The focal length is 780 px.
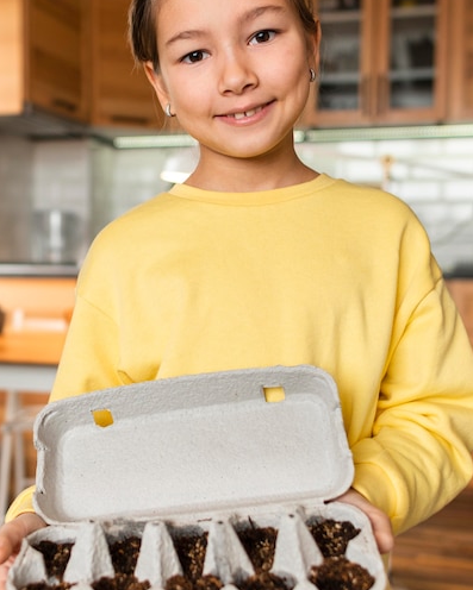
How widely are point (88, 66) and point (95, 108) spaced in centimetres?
24

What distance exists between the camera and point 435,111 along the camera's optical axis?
400 cm

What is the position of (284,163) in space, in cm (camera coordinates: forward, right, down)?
(90, 6, -15)

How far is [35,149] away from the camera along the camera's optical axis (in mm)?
4670

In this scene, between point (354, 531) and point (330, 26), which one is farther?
point (330, 26)

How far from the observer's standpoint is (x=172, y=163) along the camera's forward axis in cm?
218

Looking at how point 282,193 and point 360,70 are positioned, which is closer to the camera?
point 282,193

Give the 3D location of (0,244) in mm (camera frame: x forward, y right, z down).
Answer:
(4410, -1332, -286)

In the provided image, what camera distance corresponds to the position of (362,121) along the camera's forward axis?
13.6ft

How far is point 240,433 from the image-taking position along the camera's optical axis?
0.75m

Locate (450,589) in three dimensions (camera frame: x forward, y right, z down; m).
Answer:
(2.50, 0.69, 0.95)

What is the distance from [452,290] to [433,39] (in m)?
1.44

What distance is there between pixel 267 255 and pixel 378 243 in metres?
0.13

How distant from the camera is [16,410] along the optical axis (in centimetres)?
305

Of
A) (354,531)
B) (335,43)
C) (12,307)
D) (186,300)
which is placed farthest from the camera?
(335,43)

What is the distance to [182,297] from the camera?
828 mm

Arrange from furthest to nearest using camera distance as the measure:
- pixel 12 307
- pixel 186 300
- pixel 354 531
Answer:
1. pixel 12 307
2. pixel 186 300
3. pixel 354 531

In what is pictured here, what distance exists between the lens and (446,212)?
4321 millimetres

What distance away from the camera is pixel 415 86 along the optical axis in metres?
4.06

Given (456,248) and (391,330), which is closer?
(391,330)

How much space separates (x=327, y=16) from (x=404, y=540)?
2.69 metres

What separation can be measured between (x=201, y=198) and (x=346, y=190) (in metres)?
0.17

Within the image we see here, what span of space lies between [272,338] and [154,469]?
180 millimetres
